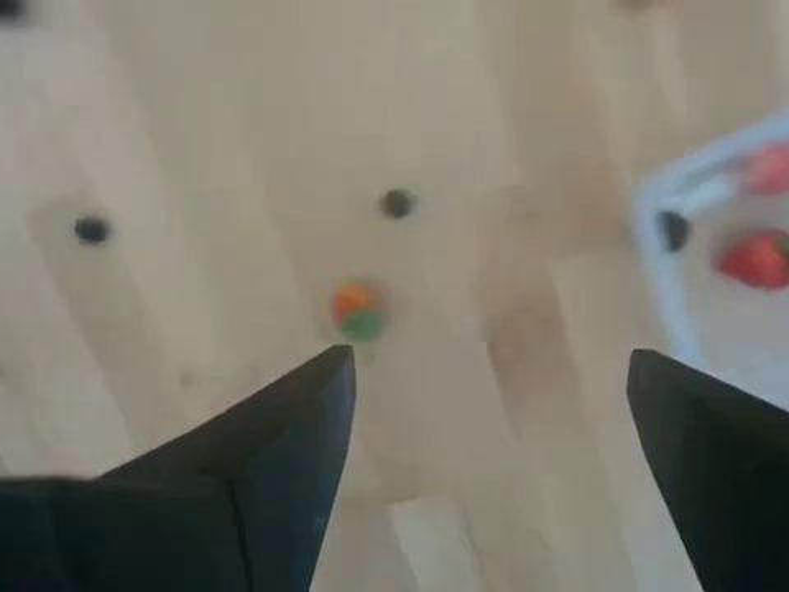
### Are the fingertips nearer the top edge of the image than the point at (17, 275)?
No.

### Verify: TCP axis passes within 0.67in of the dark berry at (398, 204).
No

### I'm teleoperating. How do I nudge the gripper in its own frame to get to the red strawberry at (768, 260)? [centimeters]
Right by 16.5cm; down by 2.7cm; forward by 18.1cm.

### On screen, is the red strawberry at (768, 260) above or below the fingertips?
Above.

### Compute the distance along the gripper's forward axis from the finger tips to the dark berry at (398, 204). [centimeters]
Approximately 19.8cm.

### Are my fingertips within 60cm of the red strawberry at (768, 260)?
Yes

